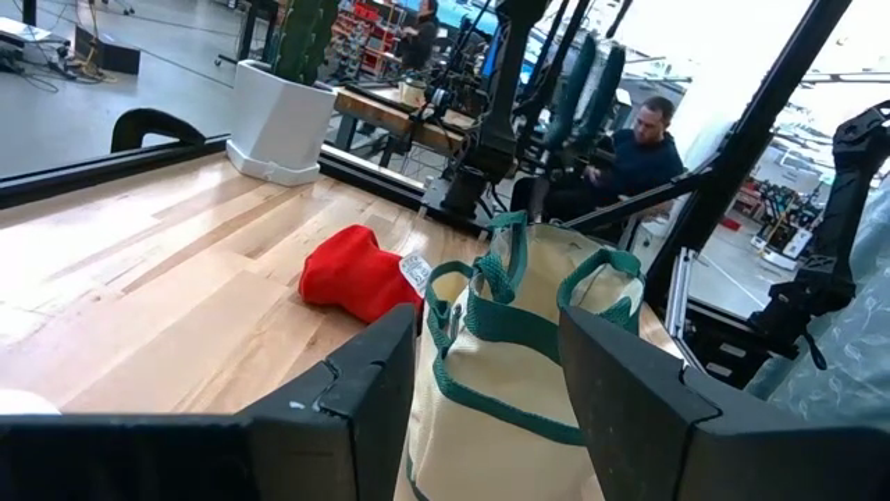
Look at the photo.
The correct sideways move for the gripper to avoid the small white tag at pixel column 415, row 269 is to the right.
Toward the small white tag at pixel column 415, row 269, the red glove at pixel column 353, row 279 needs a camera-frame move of 2.1 inches right, 0.3 inches up and 0.2 inches back.
